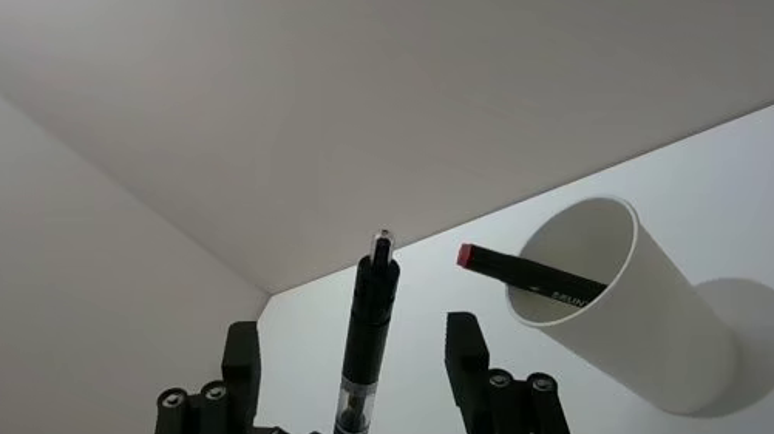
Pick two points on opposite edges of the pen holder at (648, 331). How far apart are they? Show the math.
True span ≈ 13.2 cm
Edge pixels: (544, 224), (692, 412)
Span in the image = sqrt((692 - 544)^2 + (412 - 224)^2) = 239 px
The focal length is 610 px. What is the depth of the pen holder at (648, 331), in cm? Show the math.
Depth = focal length * true span / span in the image = 610 * 13.2 / 239 = 33.7 cm
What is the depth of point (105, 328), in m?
0.901
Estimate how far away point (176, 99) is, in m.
0.769
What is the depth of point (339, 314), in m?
0.807
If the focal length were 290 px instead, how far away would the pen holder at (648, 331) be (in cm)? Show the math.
Depth = focal length * true span / span in the image = 290 * 13.2 / 239 = 16.0 cm
